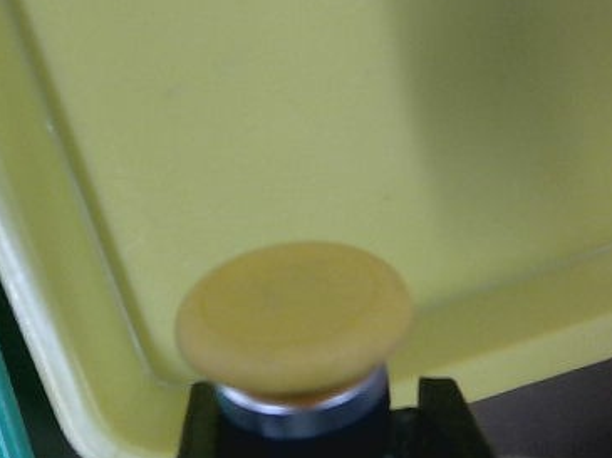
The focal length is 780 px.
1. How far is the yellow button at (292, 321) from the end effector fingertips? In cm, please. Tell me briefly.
Measured from the fingertips, the yellow button at (292, 321) is 3.8 centimeters away.
